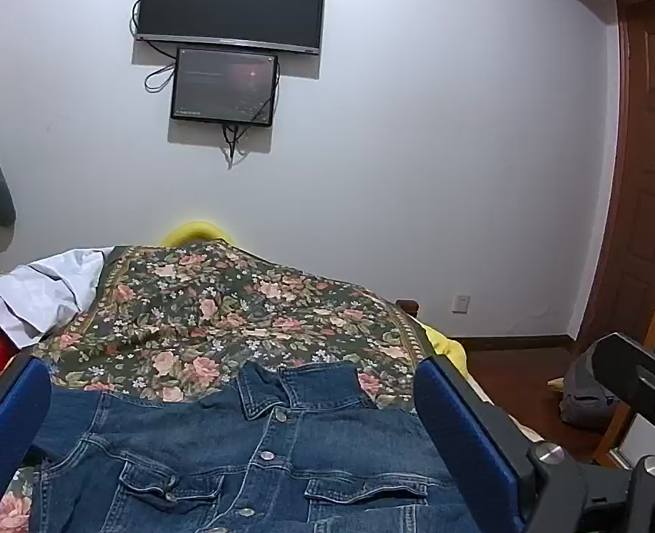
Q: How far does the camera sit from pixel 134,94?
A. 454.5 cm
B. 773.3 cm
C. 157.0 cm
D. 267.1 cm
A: C
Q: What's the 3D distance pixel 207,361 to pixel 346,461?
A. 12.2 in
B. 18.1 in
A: A
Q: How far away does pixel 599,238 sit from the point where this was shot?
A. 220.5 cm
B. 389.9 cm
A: A
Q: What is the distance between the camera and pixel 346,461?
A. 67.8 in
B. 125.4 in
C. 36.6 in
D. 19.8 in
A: D
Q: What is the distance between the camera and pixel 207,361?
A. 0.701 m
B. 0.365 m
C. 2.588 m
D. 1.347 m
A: A
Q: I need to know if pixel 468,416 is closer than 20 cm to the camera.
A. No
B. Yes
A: B
